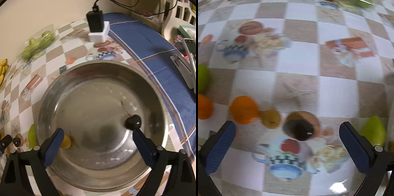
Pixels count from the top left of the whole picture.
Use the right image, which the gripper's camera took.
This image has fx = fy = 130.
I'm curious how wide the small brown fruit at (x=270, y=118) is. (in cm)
My estimate is 2.6 centimetres.
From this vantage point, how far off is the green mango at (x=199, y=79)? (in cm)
About 16.1 centimetres.
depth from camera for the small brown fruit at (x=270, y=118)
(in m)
Looks like 0.146 metres.
